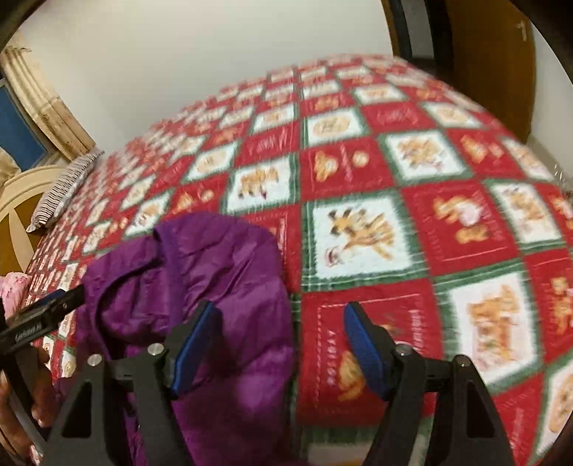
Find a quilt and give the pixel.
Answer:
(376, 160)

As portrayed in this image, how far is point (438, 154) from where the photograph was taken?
217 mm

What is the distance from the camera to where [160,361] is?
0.211 ft

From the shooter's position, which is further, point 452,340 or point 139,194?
point 139,194

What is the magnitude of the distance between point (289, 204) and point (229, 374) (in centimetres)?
17.4

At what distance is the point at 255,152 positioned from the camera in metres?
0.334

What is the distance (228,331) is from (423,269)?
14.7 cm

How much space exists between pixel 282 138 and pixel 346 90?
0.704ft

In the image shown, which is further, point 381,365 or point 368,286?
point 368,286

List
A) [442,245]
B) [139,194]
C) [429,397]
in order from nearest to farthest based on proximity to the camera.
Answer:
[429,397] < [442,245] < [139,194]

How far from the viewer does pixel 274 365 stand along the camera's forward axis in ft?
0.388

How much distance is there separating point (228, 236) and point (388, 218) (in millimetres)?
138

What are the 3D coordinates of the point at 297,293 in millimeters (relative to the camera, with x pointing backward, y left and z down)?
(-172, -9, 47)

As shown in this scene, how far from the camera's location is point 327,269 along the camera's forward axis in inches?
7.00

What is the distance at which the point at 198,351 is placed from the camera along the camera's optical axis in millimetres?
83

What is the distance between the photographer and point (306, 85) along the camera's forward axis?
0.501 meters

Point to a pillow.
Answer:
(66,186)

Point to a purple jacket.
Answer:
(195, 271)

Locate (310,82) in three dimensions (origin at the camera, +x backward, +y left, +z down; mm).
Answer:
(-514, -68, -410)

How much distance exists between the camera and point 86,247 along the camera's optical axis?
374mm
